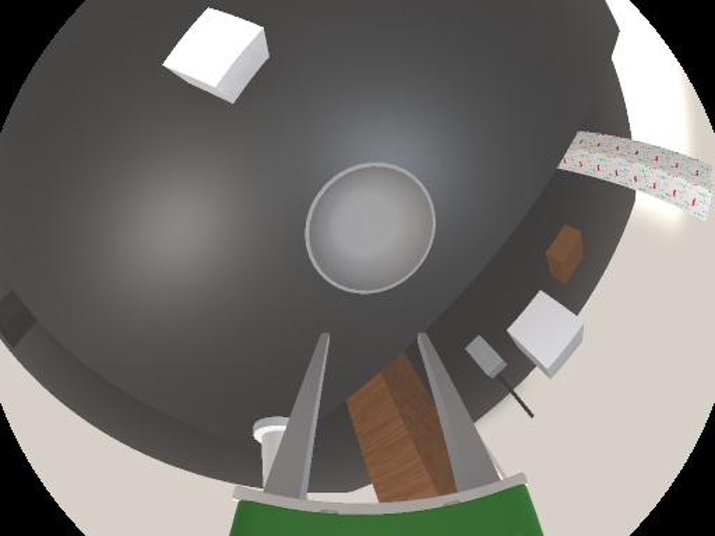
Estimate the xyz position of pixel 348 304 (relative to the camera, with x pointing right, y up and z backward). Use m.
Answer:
(-0.010, -0.040, -0.252)

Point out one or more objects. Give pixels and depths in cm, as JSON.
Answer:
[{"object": "bowl", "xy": [370, 228], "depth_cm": 21.7}, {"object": "block", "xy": [219, 55], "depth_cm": 8.8}]

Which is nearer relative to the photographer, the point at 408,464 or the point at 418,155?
the point at 418,155

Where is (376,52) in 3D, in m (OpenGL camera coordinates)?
(0.017, 0.191, -0.148)

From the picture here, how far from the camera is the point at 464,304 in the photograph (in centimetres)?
165.6

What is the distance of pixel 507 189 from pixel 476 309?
1.726 metres

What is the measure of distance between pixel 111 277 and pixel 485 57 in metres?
0.483

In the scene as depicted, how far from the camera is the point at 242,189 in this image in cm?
17.6

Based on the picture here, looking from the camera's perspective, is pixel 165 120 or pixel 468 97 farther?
pixel 468 97

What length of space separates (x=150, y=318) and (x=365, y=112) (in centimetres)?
31.1

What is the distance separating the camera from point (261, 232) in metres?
0.196

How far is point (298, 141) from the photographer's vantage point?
0.563 feet

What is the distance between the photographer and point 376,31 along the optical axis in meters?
0.138

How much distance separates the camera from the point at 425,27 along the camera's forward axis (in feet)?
0.461

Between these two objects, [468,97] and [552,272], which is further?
[552,272]

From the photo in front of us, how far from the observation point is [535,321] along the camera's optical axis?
1.824 m

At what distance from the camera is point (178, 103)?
0.410 feet

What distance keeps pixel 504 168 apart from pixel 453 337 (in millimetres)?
1811
